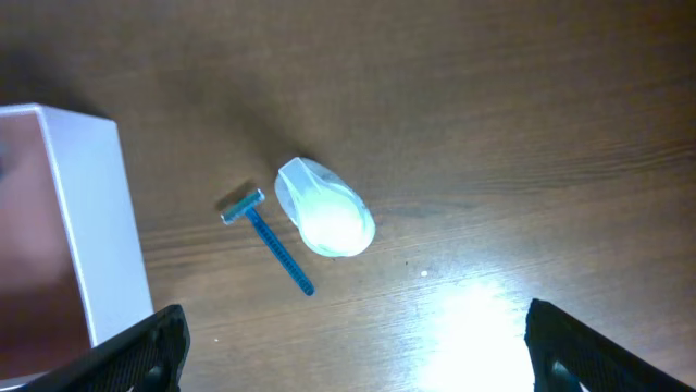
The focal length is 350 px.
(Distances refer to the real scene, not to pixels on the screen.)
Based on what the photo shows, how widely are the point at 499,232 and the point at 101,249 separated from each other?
0.365 metres

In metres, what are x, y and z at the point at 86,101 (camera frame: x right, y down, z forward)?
(-0.235, -0.085, 0.318)

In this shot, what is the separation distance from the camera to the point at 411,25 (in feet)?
1.117

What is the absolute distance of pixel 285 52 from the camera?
1.087ft

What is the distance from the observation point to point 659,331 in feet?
1.314

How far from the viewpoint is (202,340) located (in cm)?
34.9

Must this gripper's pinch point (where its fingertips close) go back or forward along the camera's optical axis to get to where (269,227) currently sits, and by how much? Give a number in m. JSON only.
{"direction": "forward", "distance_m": 0.250}

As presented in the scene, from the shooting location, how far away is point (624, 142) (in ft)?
1.223

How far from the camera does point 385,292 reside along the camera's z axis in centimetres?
36.3

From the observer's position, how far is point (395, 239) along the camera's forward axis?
359 millimetres

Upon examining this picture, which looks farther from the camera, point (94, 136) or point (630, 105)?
point (630, 105)

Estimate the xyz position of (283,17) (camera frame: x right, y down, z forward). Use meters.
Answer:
(-0.058, -0.165, 0.328)

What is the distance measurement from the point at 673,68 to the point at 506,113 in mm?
191

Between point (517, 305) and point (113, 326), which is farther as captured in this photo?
point (517, 305)

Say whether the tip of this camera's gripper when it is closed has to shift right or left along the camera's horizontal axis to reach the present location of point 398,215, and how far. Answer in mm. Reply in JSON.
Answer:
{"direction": "right", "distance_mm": 54}

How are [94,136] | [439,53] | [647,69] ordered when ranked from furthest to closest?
1. [647,69]
2. [439,53]
3. [94,136]

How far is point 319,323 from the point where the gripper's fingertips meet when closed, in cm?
28.3

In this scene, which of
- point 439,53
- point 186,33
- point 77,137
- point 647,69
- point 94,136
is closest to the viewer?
point 77,137

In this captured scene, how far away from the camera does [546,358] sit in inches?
3.33

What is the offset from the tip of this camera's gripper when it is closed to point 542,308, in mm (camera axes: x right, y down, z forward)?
(49, -6, -7)

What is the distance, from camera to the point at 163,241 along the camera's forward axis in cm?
33.6

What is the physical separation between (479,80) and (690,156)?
0.836 feet

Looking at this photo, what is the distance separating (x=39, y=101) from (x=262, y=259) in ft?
0.806

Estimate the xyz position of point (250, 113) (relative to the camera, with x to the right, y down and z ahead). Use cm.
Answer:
(-8.9, -7.7, 33.3)

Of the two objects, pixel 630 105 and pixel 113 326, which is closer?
pixel 113 326

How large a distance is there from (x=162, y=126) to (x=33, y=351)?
0.810 ft

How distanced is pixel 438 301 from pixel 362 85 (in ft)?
0.766
